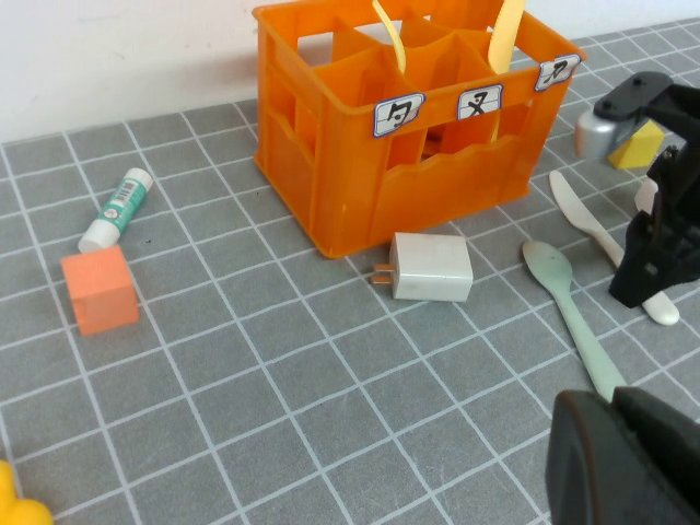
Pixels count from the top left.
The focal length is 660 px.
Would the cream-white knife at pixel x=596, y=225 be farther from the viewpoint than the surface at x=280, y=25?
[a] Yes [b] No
a
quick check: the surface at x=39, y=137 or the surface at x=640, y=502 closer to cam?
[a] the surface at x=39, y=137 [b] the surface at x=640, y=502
b
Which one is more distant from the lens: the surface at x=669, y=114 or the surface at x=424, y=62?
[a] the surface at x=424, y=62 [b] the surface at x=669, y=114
a
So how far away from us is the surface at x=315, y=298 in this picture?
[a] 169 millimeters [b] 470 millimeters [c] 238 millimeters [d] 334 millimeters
b
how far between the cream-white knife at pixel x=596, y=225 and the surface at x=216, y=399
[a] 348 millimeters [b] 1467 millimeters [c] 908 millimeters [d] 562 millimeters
a
